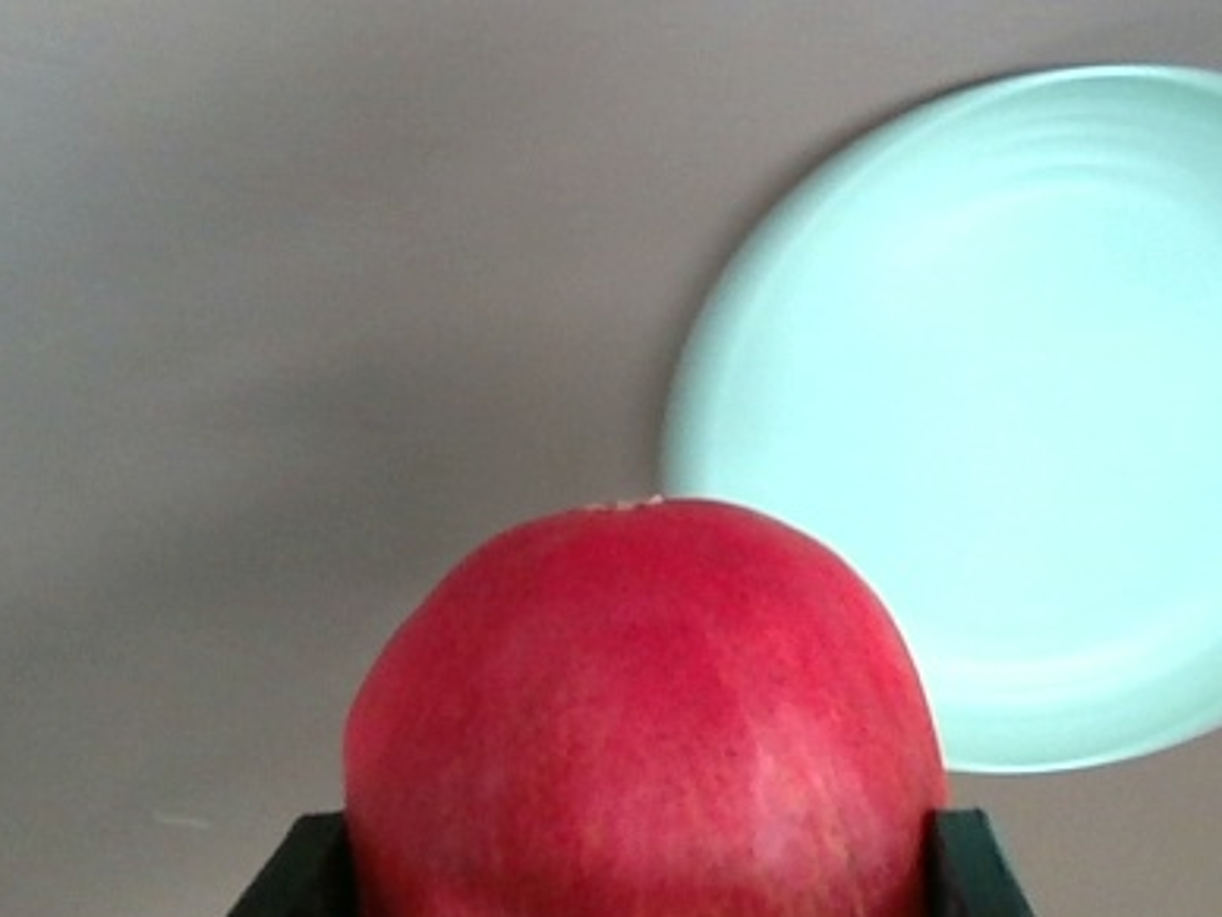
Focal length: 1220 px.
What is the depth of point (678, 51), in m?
0.322
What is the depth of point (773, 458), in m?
0.361
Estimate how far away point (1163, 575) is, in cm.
38.6
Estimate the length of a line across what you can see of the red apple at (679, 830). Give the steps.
Actual size ≈ 6.5 cm
Edge pixels: (351, 830), (924, 830)
Size in pixels = 924 - 351 = 573 px
